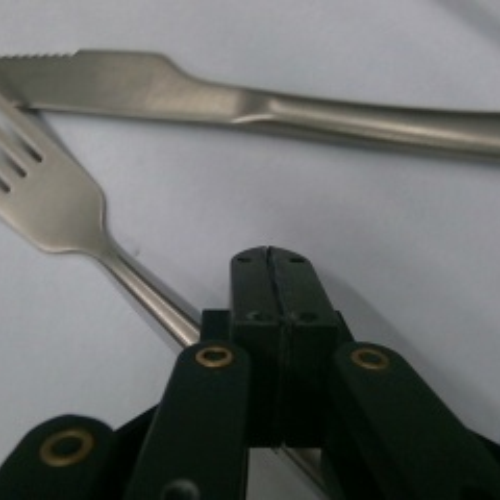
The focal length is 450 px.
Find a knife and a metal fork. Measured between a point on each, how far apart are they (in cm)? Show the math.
Knife: at (96, 82), depth ≈ 12.7 cm
Metal fork: at (34, 184), depth ≈ 12.2 cm
Difference in the image plane ≈ 3.3 cm
Depth difference = 12.7 - 12.2 = 0.5 cm
Distance = √(difference in the image plane² + depth difference²) = √(3.3² + 0.5²) = 3.3 cm
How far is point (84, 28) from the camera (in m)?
0.13
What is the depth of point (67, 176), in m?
0.12
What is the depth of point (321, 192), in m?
0.12
